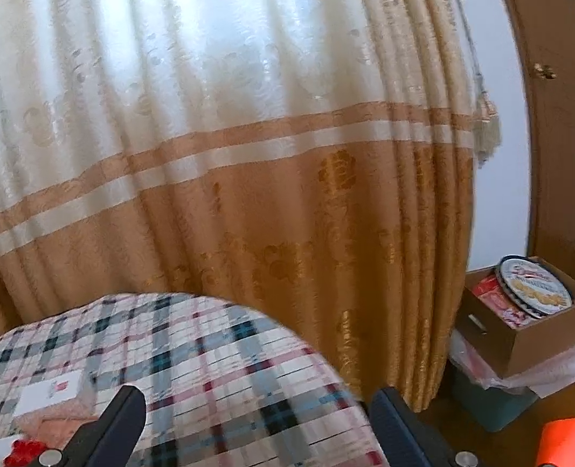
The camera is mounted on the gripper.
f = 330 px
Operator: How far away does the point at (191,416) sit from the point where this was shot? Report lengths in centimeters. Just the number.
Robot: 19.8
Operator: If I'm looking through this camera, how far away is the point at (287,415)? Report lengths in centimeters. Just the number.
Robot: 18.5
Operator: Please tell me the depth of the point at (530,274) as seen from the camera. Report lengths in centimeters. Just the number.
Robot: 73.4
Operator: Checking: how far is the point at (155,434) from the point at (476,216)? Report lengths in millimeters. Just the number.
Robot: 934
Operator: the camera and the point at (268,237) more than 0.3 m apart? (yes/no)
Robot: yes
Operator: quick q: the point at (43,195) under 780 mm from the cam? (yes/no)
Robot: yes
